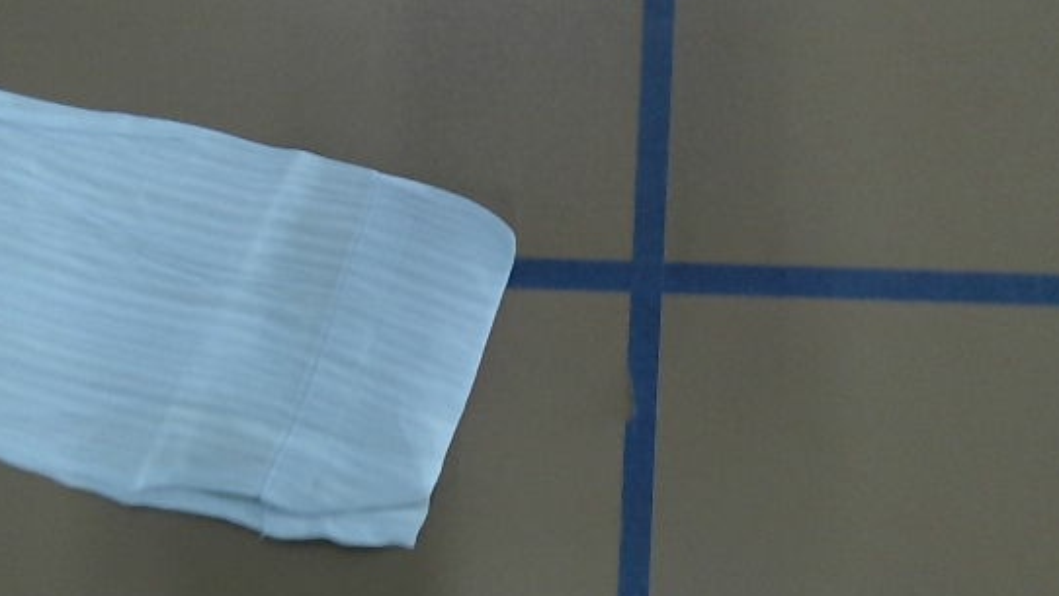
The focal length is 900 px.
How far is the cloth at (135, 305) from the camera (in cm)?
29.3
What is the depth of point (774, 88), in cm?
28.8
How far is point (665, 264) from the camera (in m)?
0.290
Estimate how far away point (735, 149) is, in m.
0.288
